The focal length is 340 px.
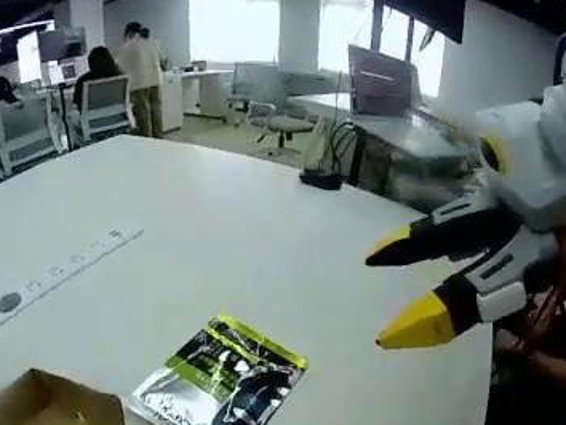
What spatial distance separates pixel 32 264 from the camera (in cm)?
42.0

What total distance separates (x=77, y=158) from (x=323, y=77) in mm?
3892

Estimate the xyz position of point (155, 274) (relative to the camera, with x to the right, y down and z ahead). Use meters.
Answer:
(-0.173, 0.081, 0.431)

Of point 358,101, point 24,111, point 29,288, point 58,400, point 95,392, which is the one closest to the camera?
point 95,392

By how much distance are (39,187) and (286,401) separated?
770 millimetres

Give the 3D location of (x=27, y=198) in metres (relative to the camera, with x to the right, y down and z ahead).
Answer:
(-0.582, -0.069, 0.629)

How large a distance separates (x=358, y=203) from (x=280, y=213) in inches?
7.60

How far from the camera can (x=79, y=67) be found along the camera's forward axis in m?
2.870

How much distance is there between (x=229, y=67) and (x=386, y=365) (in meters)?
4.929

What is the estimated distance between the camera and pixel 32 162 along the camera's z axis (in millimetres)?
2020

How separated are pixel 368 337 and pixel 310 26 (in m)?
4.578

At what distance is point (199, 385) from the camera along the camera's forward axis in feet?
0.931

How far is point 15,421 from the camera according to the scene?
183 millimetres

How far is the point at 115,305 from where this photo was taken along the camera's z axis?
36.8 centimetres

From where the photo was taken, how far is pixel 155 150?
929 mm

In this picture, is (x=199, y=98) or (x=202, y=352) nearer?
(x=202, y=352)

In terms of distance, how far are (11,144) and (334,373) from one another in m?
2.586

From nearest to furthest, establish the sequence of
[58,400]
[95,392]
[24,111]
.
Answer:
[95,392] < [58,400] < [24,111]

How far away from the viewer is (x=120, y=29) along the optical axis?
15.492ft

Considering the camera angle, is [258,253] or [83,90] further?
[83,90]

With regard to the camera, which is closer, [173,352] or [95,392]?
[95,392]

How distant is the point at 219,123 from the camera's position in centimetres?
437.4

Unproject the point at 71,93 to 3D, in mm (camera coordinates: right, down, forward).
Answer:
(-1921, -1302, 2686)
